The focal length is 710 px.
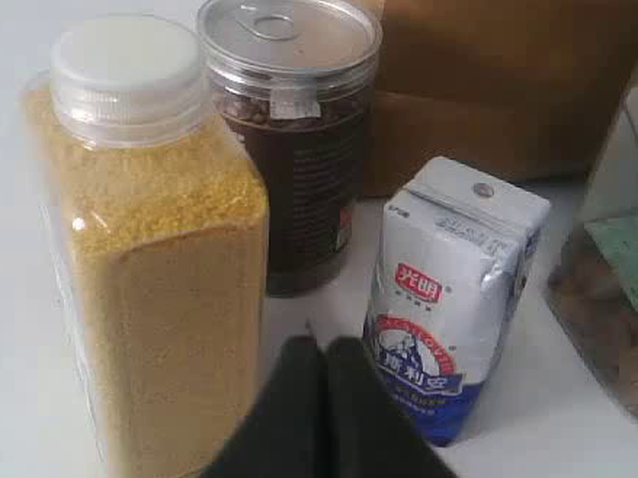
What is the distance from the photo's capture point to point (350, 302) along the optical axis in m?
0.332

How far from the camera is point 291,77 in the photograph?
25.7 cm

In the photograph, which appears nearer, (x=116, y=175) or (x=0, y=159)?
(x=116, y=175)

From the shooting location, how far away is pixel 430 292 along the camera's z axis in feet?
0.763

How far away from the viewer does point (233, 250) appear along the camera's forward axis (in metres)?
0.187

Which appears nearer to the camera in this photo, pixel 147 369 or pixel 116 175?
pixel 116 175

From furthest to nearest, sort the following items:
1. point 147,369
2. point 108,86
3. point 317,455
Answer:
point 147,369
point 108,86
point 317,455

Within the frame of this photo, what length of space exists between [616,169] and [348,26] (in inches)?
4.65

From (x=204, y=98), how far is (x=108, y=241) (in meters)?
0.045

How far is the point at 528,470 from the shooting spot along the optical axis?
27.7cm

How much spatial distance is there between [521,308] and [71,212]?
0.234 m

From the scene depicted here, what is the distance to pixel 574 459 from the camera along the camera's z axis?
0.283 meters

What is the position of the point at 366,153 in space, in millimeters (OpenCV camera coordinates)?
(23, -42, 345)

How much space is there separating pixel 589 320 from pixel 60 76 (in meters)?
0.236

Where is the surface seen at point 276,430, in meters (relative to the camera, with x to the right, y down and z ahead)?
(-0.005, 0.023, 0.087)

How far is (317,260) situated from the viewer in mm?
326

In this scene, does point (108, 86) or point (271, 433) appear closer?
point (271, 433)

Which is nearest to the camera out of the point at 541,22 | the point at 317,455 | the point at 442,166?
the point at 317,455

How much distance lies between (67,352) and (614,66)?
11.00 inches

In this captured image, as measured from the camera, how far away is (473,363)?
24.7cm

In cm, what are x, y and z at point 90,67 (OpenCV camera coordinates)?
(-5.5, -4.1, 17.0)

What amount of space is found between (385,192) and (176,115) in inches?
7.90

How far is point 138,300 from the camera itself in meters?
0.184
